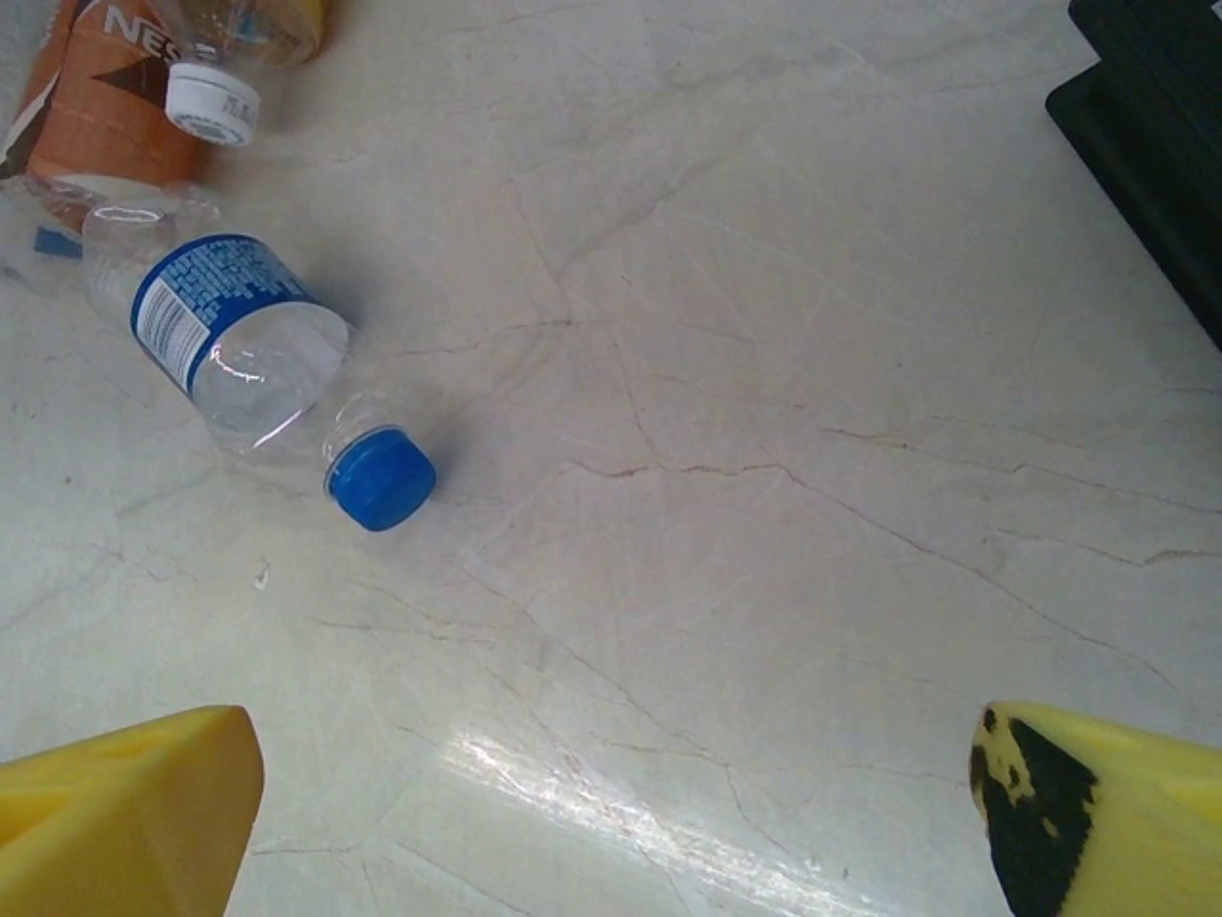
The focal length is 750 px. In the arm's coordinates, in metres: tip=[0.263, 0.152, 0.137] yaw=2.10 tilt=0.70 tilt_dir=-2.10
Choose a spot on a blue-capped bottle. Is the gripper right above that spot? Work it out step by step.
Blue-capped bottle: at (239, 344)
Going straight down, the gripper lands at: (789, 644)
Error right in the picture ~ -0.157 m
Error up in the picture ~ 0.093 m
Picture right, in the arm's axes = (cos(yaw), sin(yaw)) = (cos(2.10), sin(2.10)) = (-0.505, 0.863)
Picture up, in the arm's axes = (-sin(yaw), cos(yaw)) = (-0.863, -0.505)
Move = error right * picture right + error up * picture up = -0.157 * (-0.505, 0.863) + 0.093 * (-0.863, -0.505) = (-0.001, -0.182) m
New position = tip + move = (0.263, 0.152) + (-0.001, -0.182) = (0.262, -0.030) m
Distance to move = sqrt((-0.001)**2 + (-0.182)**2) = 0.182 m
Lined up (within 0.02 m)? 0.182 >= 0.02, so no
